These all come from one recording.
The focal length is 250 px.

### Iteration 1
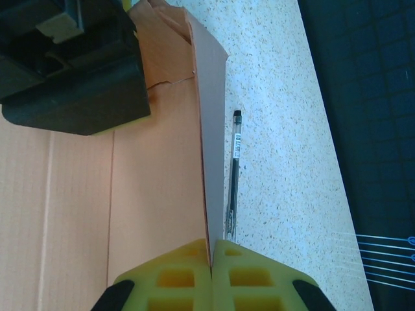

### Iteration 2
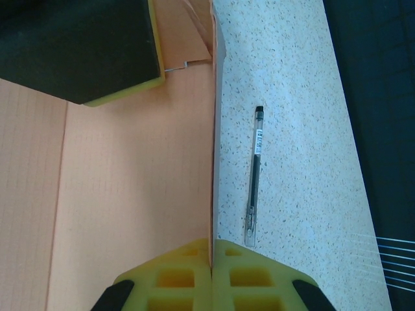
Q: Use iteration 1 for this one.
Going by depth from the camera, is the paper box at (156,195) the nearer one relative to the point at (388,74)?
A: yep
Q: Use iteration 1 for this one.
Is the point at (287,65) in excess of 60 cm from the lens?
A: nope
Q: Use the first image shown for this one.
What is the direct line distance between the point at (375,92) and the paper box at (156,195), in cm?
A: 41.7 cm
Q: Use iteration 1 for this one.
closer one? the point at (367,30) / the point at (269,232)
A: the point at (269,232)
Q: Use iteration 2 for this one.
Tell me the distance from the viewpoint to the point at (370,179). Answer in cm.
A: 46.9 cm
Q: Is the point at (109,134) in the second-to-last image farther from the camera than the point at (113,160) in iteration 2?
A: yep
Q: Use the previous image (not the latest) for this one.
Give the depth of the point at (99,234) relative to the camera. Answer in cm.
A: 16.5 cm
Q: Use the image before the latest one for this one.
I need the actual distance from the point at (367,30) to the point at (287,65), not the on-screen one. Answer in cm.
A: 14.4 cm
